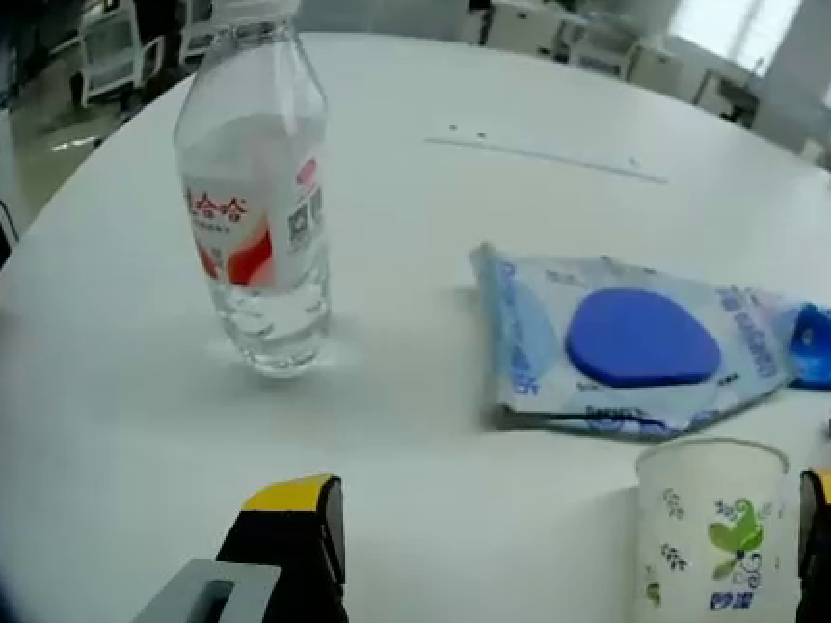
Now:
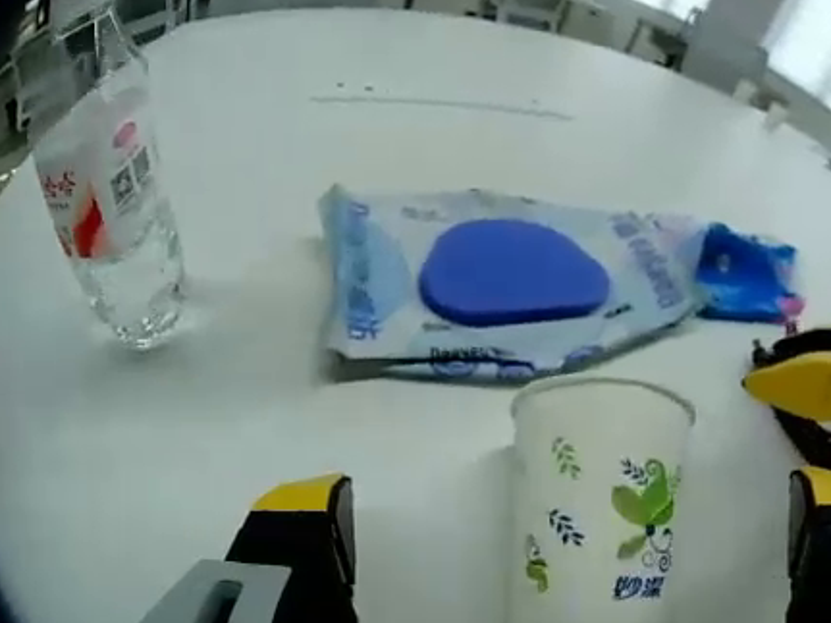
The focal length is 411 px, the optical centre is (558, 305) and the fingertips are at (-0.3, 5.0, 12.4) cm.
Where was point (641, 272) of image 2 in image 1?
[744, 345]
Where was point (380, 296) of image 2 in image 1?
[533, 353]
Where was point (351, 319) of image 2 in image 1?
[514, 375]
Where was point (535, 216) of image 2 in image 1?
[655, 287]
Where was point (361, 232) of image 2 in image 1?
[512, 291]
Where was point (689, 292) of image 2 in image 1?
[783, 364]
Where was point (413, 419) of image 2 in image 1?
[559, 465]
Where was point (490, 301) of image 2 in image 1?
[627, 365]
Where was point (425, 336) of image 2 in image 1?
[579, 395]
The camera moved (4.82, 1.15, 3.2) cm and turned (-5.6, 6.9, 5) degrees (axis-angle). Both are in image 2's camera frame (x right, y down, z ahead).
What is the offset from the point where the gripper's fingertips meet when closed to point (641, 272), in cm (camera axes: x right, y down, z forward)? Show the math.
Match in image 1: (744, 345)
Lens distortion: too large to triangulate
Estimated depth ≈ 25.3 cm
Right of the camera = (x - centre x) * depth / focal length = (641 - 558) * 25.3 / 411 = 5.1 cm
Down from the camera = (y - centre y) * depth / focal length = (272 - 305) * 25.3 / 411 = -2.0 cm
Offset = (right, down, depth) - fingertips = (5.1, -2.0, 25.3) - (-0.3, 5.0, 12.4) = (5.4, -7.0, 12.9) cm
Between the fingers? no
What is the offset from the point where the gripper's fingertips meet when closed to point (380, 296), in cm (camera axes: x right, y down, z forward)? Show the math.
Match in image 1: (533, 353)
Lens distortion: too large to triangulate
Estimated depth ≈ 18.3 cm
Right of the camera ≈ -8.5 cm
Down from the camera ≈ -0.4 cm
Offset = (right, down, depth) - fingertips = (-8.5, -0.4, 18.3) - (-0.3, 5.0, 12.4) = (-8.2, -5.4, 5.9) cm
Between the fingers? no
